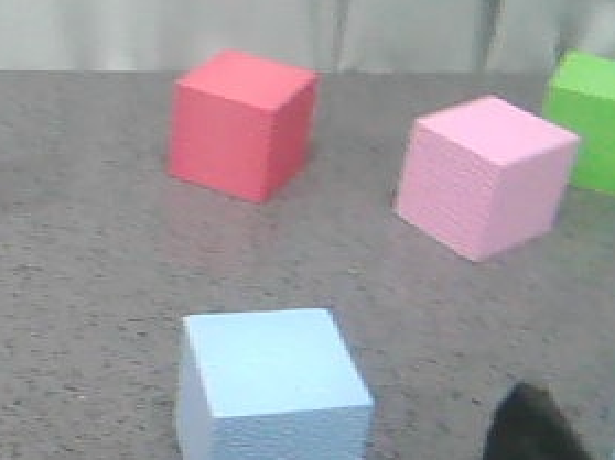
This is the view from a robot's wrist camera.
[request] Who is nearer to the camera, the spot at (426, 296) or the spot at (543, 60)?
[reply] The spot at (426, 296)
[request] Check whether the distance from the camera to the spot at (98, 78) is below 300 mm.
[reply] Nope
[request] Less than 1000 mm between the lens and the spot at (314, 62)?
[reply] Yep
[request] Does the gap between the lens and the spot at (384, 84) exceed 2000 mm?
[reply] Nope
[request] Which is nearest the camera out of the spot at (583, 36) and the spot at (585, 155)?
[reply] The spot at (585, 155)
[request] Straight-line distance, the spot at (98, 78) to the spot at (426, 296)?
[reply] Roughly 306 mm
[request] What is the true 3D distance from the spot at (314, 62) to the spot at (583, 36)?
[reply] Roughly 201 mm
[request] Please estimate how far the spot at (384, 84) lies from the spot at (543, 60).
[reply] Roughly 123 mm
